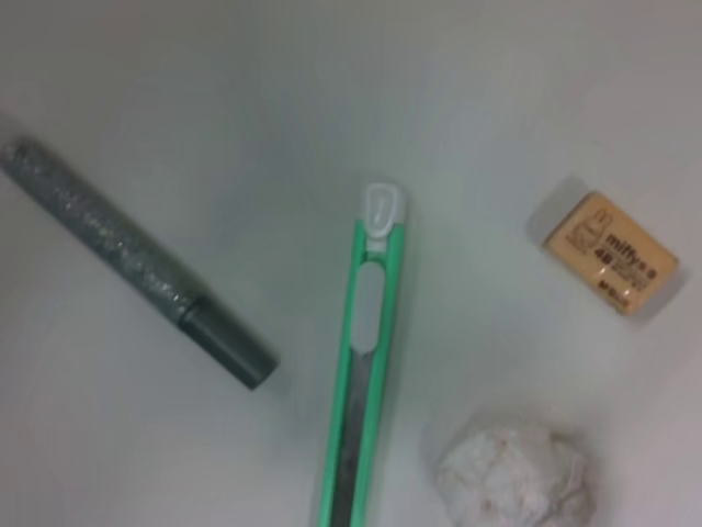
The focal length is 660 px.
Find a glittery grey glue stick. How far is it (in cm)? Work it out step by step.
Location: (133, 265)
Edge pixels: (115, 270), (147, 234)
Apparent size = √((147 − 115)² + (270 − 234)²) = 48 px
Actual size ≈ 1.6 cm
Depth = focal length × actual size / apparent size = 660 × 1.6 / 48 = 22.0 cm
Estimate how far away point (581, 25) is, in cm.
20.4
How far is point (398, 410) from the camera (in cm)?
21.5
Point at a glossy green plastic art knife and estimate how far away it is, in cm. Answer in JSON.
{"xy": [362, 363], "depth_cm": 20.9}
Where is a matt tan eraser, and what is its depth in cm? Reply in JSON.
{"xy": [611, 253], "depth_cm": 19.4}
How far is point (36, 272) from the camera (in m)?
0.230
